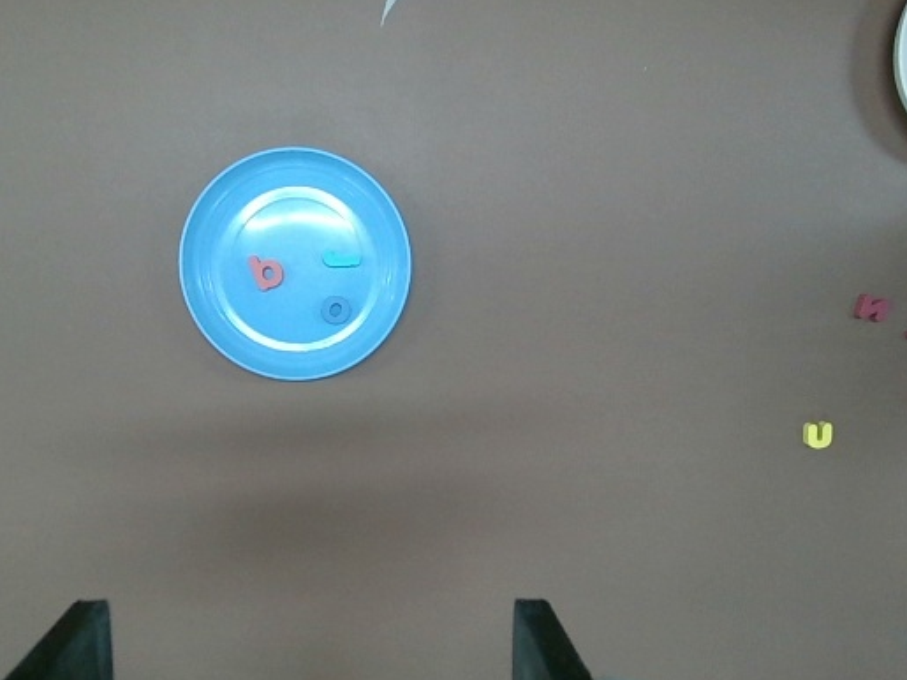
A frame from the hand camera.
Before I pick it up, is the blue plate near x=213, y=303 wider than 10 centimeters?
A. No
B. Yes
B.
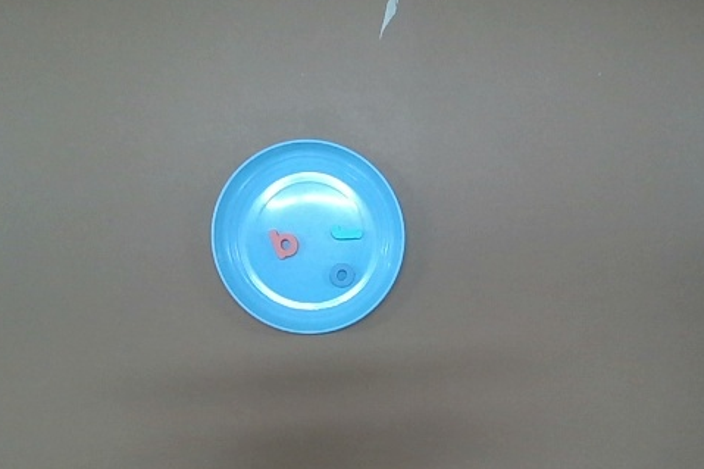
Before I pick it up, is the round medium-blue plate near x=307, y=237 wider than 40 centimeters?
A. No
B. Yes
A.
